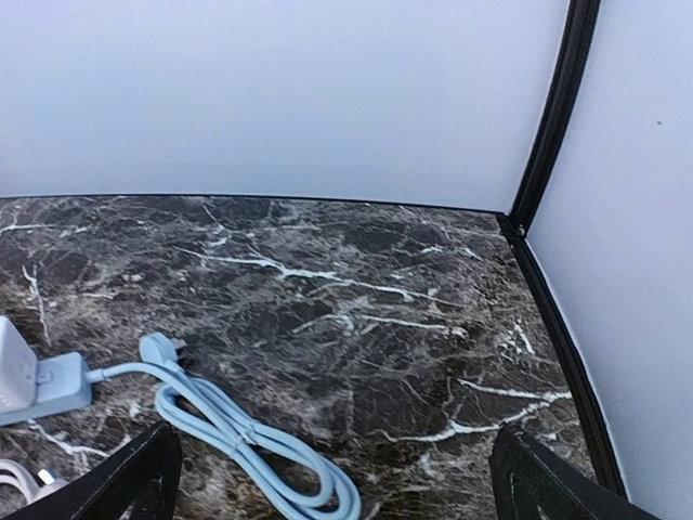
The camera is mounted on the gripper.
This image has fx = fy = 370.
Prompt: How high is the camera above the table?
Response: 0.273 meters.

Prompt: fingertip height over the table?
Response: 0.172 meters.

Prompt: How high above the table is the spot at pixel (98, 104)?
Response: 0.140 meters.

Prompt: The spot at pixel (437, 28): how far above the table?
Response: 0.240 meters.

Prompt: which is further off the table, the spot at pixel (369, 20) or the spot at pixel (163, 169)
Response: The spot at pixel (369, 20).

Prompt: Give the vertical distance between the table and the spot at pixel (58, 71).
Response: 0.201 meters.

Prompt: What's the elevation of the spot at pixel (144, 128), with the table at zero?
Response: 0.094 meters.

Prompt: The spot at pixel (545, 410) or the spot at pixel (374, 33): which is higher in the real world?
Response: The spot at pixel (374, 33).

